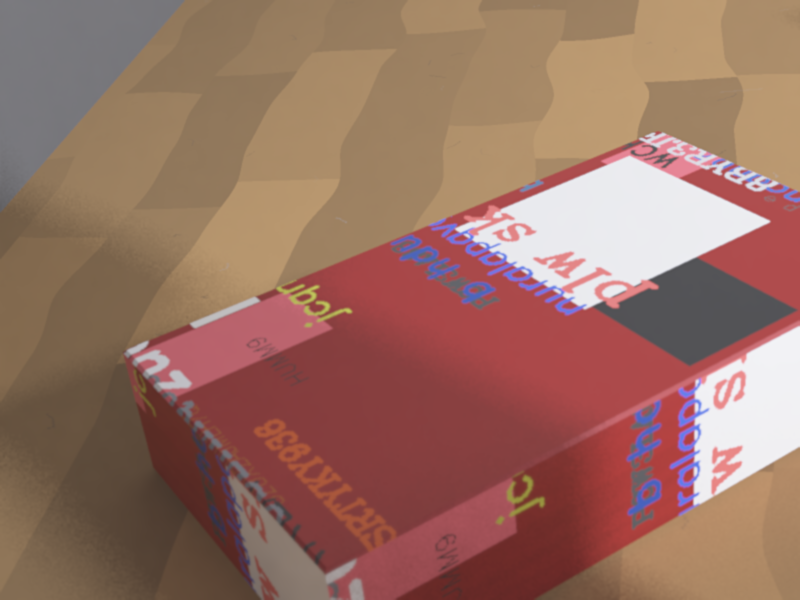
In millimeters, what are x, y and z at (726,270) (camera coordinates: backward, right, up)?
(-301, 75, 7)

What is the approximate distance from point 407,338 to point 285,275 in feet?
0.353

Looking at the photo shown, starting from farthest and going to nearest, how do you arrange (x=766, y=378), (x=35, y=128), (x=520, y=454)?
(x=35, y=128) > (x=766, y=378) > (x=520, y=454)

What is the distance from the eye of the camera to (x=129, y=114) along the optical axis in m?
0.510

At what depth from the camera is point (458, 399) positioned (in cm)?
27.0

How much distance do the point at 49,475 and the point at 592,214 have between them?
0.488 feet

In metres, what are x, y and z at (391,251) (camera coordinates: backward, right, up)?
(-0.325, -0.002, 0.012)

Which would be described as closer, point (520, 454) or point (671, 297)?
point (520, 454)

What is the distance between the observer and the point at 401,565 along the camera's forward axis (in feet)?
0.792

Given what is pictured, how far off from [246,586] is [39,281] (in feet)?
0.528

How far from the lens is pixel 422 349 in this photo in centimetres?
28.7

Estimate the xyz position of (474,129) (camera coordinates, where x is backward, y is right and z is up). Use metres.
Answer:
(-0.464, 0.026, 0.060)

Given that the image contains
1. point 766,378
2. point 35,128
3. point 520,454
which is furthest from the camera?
point 35,128

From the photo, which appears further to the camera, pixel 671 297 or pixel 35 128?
pixel 35 128

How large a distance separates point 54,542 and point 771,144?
26.1 centimetres

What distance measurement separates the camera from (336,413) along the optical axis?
0.887 feet

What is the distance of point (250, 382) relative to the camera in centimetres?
28.3

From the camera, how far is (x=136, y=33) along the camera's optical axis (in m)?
0.565

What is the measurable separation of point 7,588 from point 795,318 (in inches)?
7.12

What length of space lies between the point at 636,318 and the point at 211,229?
0.579ft

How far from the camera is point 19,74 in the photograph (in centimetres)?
46.2

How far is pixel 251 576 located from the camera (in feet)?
0.906

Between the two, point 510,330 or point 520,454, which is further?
point 510,330
